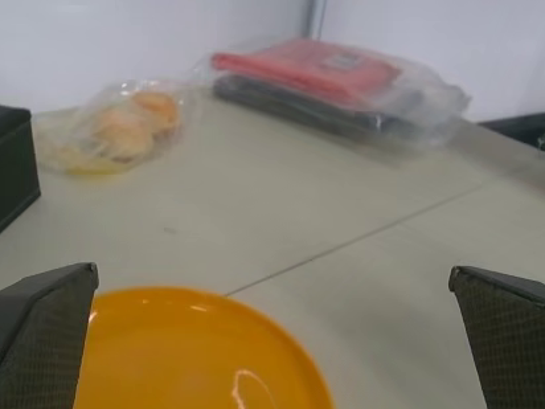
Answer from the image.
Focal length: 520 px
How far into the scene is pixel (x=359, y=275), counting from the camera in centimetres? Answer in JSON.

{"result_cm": 43.2}

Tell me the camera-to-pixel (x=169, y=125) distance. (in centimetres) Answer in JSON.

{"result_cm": 59.4}

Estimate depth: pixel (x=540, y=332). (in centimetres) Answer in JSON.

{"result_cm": 7.7}

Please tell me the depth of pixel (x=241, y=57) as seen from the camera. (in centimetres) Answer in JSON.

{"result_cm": 72.8}

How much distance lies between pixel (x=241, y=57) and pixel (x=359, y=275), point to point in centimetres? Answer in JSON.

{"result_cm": 41.0}

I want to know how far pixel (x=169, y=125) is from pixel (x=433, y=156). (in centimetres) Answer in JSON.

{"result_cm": 33.0}

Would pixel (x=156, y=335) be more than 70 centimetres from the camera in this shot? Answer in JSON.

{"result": false}

